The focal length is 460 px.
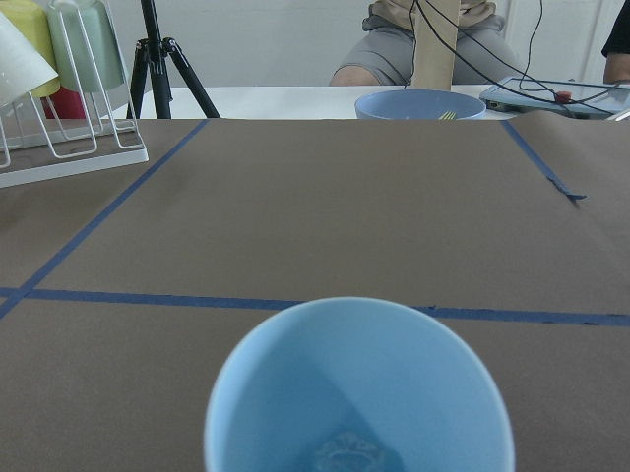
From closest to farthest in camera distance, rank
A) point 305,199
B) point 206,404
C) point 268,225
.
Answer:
point 206,404 → point 268,225 → point 305,199

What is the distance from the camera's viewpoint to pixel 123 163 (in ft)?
1.93

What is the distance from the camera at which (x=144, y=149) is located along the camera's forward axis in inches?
23.38

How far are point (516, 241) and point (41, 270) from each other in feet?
1.41

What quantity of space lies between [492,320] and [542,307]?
1.84 inches

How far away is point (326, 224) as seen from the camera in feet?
1.53

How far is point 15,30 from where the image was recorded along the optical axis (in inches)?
17.59

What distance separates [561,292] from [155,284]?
1.088 feet

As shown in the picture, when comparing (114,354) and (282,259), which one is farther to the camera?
(282,259)

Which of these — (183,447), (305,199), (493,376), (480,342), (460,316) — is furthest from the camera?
(305,199)

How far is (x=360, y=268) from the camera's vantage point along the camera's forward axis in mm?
400

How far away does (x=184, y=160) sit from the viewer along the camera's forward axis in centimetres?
61.9

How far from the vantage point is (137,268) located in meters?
0.40

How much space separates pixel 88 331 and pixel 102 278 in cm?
6.8

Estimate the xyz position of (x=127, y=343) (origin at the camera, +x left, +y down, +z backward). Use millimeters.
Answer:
(130, 73, -316)

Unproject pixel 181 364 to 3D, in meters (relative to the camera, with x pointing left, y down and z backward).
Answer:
(0.088, 0.083, -0.300)

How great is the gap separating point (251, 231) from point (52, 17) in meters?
0.32

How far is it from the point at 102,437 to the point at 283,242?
23.2 cm

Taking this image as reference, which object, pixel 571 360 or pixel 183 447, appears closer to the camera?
pixel 183 447

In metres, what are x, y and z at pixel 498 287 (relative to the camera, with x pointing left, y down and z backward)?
(-0.150, 0.040, -0.375)

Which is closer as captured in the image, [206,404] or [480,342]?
[206,404]

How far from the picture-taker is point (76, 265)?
40.0cm

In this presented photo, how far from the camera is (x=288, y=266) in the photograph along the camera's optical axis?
15.87 inches
